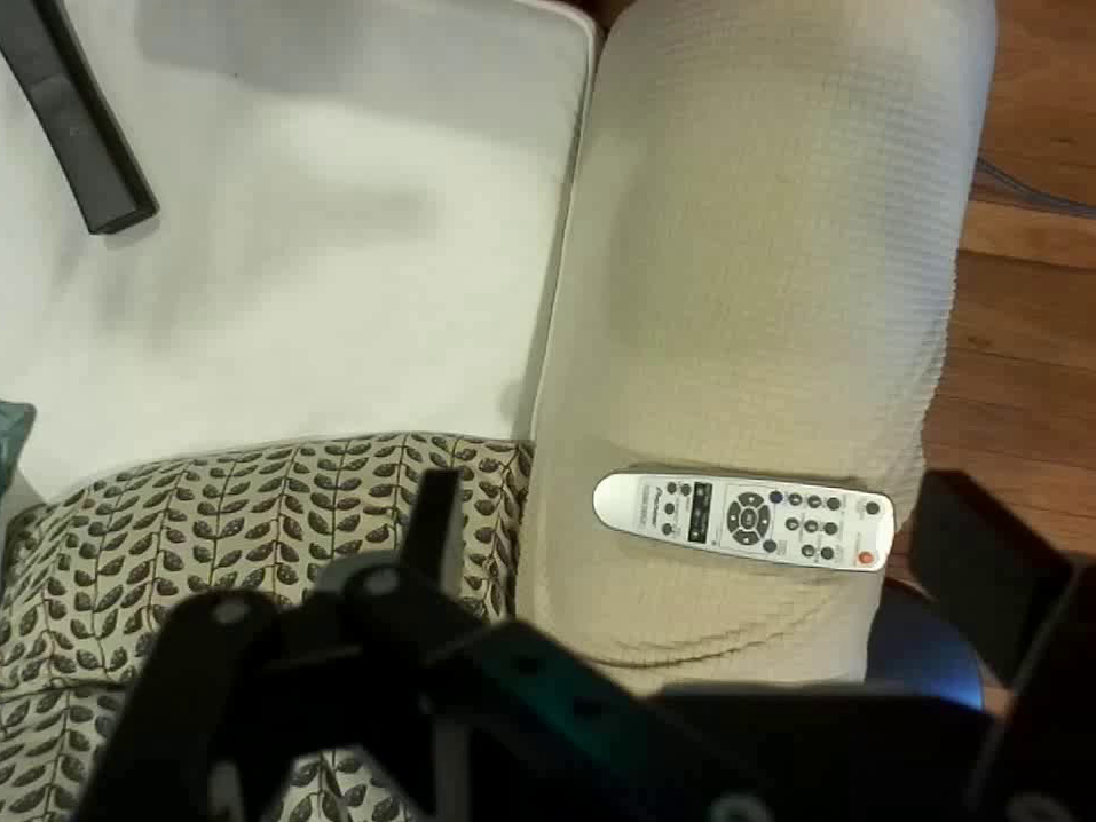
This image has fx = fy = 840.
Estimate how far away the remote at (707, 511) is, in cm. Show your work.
True size ~ 16.6 cm
Endpoints: (593, 497), (893, 535)
Size in pixels = sqrt((893 - 593)**2 + (535 - 497)**2) = 302 px
Depth = focal length * true size / size in pixels = 840 * 16.6 / 302 = 46.2 cm
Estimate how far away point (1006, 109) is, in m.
1.04
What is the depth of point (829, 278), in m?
0.47
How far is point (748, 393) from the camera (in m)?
0.48
